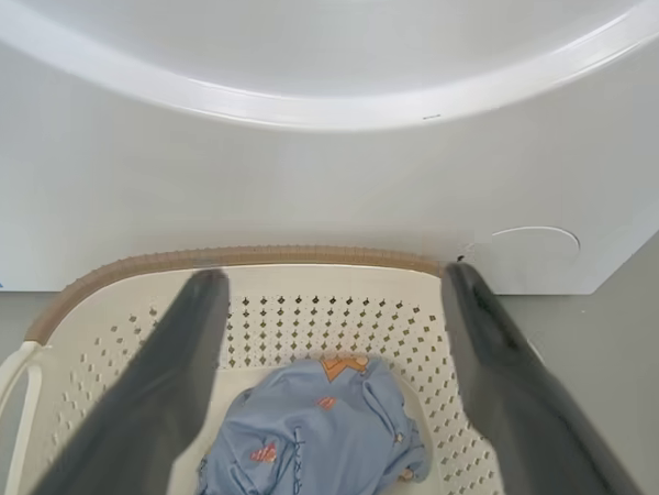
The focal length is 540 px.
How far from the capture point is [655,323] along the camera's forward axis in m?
0.506

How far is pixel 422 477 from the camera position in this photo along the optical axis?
1.310 ft

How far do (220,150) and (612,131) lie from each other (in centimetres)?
23.0

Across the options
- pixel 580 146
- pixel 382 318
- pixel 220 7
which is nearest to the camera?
pixel 220 7

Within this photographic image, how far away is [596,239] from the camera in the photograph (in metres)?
0.419

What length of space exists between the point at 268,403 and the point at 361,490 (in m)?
0.081

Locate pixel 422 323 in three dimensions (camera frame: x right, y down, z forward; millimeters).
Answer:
(66, 54, 390)

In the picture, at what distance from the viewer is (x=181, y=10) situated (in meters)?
0.242

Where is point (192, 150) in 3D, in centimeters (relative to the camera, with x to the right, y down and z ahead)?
(-7.7, -5.4, 29.9)

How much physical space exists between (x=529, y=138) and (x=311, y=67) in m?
0.136

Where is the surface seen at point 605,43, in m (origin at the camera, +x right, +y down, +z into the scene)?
(0.141, -0.103, 0.259)

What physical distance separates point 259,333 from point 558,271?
258mm

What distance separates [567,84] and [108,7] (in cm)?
23.1

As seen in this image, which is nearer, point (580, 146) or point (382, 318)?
point (580, 146)

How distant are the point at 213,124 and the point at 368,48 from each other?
9.1 centimetres

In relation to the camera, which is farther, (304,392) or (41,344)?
(304,392)

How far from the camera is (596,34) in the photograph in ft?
0.851

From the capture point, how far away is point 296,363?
0.414 meters

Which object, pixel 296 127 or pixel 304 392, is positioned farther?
pixel 304 392

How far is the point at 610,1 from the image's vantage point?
0.246 m

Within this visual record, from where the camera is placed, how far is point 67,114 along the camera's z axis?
0.270 meters

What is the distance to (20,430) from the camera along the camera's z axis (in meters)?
0.286

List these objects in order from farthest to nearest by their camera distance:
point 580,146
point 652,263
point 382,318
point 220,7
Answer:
1. point 652,263
2. point 382,318
3. point 580,146
4. point 220,7
